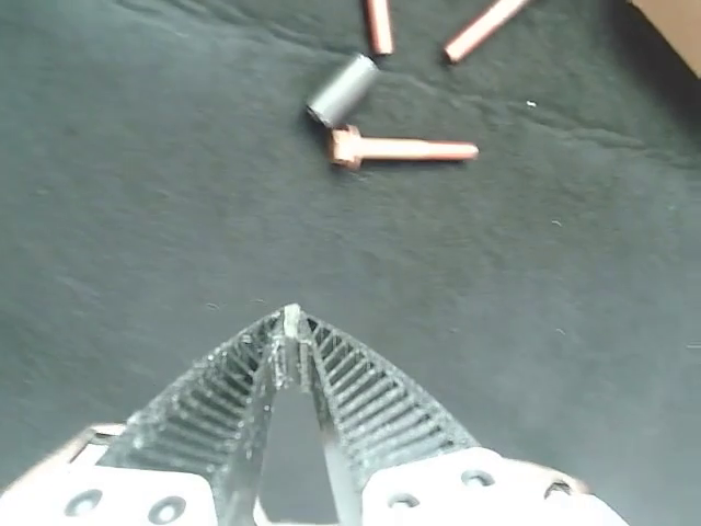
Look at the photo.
Input: What's the depth of the spot at pixel (657, 204) in this frame?
Output: The camera is separated from the spot at pixel (657, 204) by 0.279 meters.
Input: What's the camera depth reading for the spot at pixel (600, 272)?
Output: In camera coordinates, the spot at pixel (600, 272) has a depth of 0.280 meters.
Input: Camera-wise, the spot at pixel (666, 332) or the spot at pixel (95, 47), which is closer?
Output: Comparing how far the spot at pixel (666, 332) and the spot at pixel (95, 47) are from the camera, the nearer is the spot at pixel (95, 47).
Input: What's the camera's distance to the spot at pixel (243, 72)?
Output: The z-distance from the camera to the spot at pixel (243, 72) is 0.227 meters.
Input: In this picture, how far from the camera is the spot at pixel (50, 239)?
Output: Relative to the camera, the spot at pixel (50, 239) sits at a depth of 0.227 meters.
Input: what depth is the spot at pixel (512, 43) at
Output: Seen from the camera, the spot at pixel (512, 43) lies at a depth of 0.245 meters.
